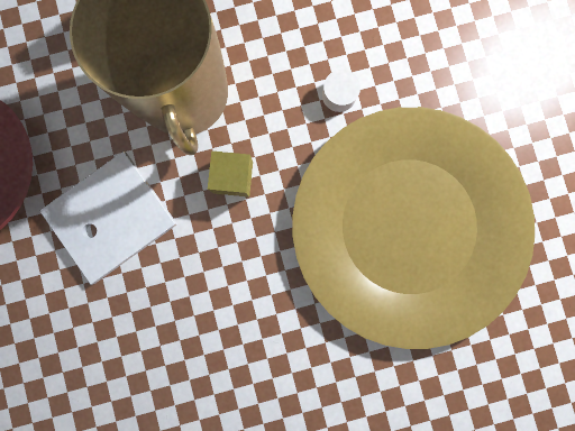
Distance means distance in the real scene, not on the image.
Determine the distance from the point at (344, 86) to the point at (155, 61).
Approx. 7 inches.
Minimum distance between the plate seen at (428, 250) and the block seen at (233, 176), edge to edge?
Approx. 2 inches.
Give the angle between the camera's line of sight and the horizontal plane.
Approx. 86 deg.
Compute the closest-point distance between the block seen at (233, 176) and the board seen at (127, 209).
Approx. 2 inches.
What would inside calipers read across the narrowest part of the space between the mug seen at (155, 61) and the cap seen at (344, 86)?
Approx. 4 inches.
